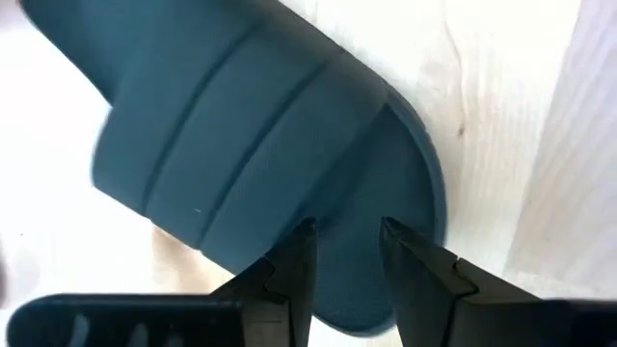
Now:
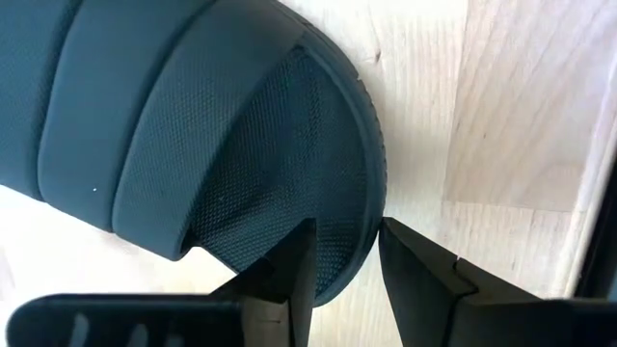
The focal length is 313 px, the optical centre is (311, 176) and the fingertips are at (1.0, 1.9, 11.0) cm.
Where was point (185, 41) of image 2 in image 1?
[302, 97]
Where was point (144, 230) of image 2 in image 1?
[229, 251]
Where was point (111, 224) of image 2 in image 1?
[200, 242]
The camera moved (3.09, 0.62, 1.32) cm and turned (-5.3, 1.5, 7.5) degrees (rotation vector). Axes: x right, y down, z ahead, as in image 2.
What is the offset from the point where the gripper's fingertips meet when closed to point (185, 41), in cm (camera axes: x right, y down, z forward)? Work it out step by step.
In image 1: (302, 97)
Lens distortion: small
With the camera's turn undone = (302, 97) rotated by (5.3, -1.5, -7.5) degrees = (281, 68)
Disparity in x = 281 - 185 = 96 px
Pixels from centre = 281 - 311 = -30 px
Depth = (focal length * move right - pixels from centre * move ahead) / disparity = (313 * 3.09 - (-30) * 1.32) / 96 = (967.17 - (-39.6)) / 96 = 1006.77 / 96 = 10.5 cm
Right of the camera = (x - centre x) * depth / focal length = (185 - 311) * 10.5 / 313 = -4.2 cm
Down from the camera = (y - centre y) * depth / focal length = (41 - 176) * 10.5 / 313 = -4.5 cm
Offset = (right, down, depth) - fingertips = (-4.2, -4.5, 10.5) - (1.0, 1.9, 11.0) = (-5.2, -6.4, -0.5) cm
Between the fingers? no
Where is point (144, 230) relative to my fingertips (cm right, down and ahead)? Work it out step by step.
In image 1: (229, 251)
Lens distortion: small
With the camera's turn undone = (229, 251) rotated by (5.3, -1.5, -7.5) degrees = (230, 232)
Disparity in x = 230 - 144 = 86 px
Pixels from centre = 230 - 311 = -81 px
Depth = (focal length * move right - pixels from centre * move ahead) / disparity = (313 * 3.09 - (-81) * 1.32) / 86 = (967.17 - (-106.92)) / 86 = 1074.09 / 86 = 12.5 cm
Right of the camera = (x - centre x) * depth / focal length = (144 - 311) * 12.5 / 313 = -6.7 cm
Down from the camera = (y - centre y) * depth / focal length = (230 - 176) * 12.5 / 313 = 2.2 cm
Offset = (right, down, depth) - fingertips = (-6.7, 2.2, 12.5) - (1.0, 1.9, 11.0) = (-7.7, 0.3, 1.5) cm
Between the fingers? no
